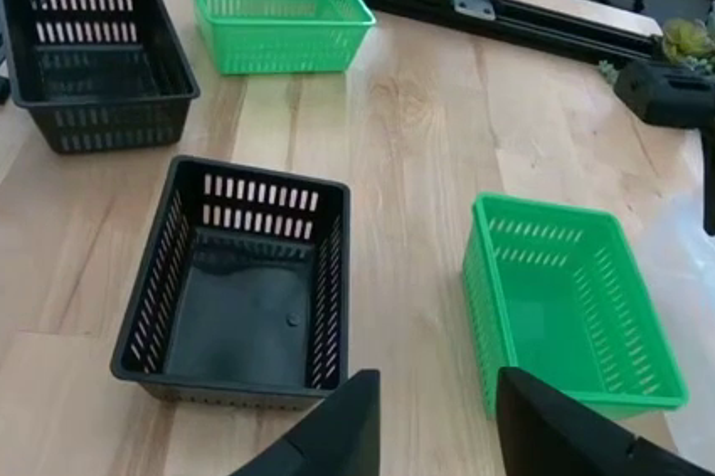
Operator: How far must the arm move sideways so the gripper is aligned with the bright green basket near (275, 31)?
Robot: Should be 10.3 cm to the left.
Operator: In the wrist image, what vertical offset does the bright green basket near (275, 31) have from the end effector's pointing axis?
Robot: Should be 10.2 cm up.
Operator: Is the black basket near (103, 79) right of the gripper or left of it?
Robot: Left, as far as I can tell.
